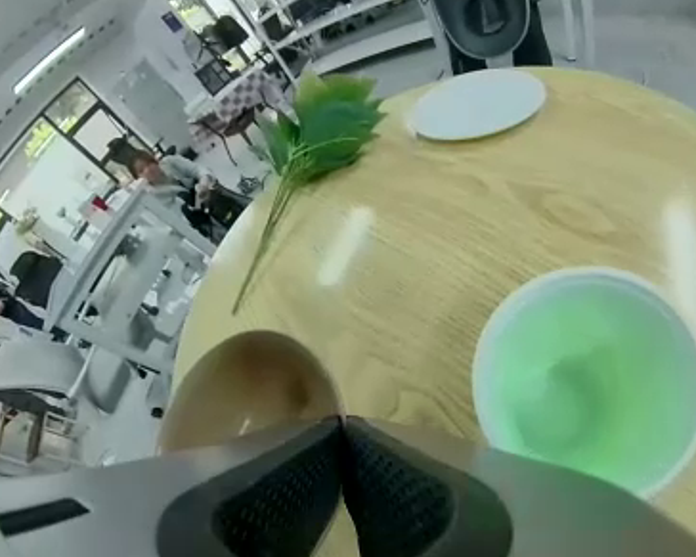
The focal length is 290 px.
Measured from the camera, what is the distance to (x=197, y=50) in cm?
419.1

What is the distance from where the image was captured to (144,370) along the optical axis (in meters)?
1.059

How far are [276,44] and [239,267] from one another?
145.33 inches

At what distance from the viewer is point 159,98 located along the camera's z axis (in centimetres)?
404.9

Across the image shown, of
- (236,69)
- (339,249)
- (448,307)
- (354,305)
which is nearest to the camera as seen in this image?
(448,307)

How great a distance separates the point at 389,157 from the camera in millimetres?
303

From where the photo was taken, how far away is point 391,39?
242.8cm

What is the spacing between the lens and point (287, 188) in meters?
0.328

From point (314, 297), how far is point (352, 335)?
0.056 m

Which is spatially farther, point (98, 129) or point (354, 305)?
point (98, 129)

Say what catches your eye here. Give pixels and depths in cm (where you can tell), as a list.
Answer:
- cup (593,379): 11.4 cm
- bowl (236,387)

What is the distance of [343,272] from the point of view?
0.244m

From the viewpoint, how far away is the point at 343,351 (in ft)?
0.666

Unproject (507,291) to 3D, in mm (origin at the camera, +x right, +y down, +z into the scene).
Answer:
(100, 8, 168)

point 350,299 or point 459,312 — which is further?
point 350,299

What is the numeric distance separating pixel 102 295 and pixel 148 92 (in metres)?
4.938

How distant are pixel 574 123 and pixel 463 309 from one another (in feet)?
0.696

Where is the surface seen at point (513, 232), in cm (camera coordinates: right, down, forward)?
(11.6, -3.2, 18.6)
